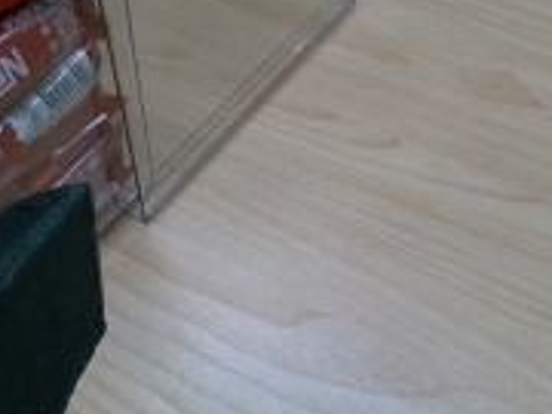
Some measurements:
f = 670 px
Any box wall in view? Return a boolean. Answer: true
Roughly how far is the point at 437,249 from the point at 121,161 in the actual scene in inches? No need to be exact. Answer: 5 inches
